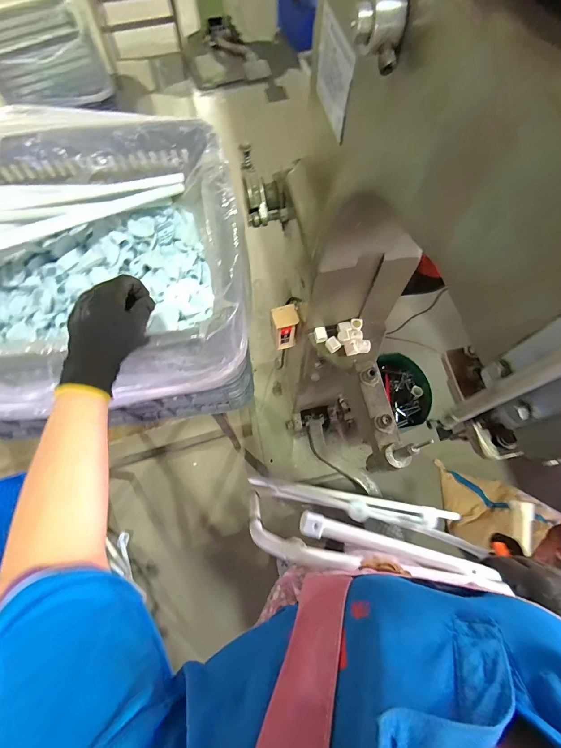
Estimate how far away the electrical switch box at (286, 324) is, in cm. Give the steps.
Edge pixels: (282, 306), (290, 348)
True span: about 8.9 cm
Apparent span = sqrt((290 - 282)^2 + (348 - 306)^2) = 43 px
Focal length: about 340 px
Depth = focal length * true span / apparent span = 340 * 8.9 / 43 = 70.4 cm
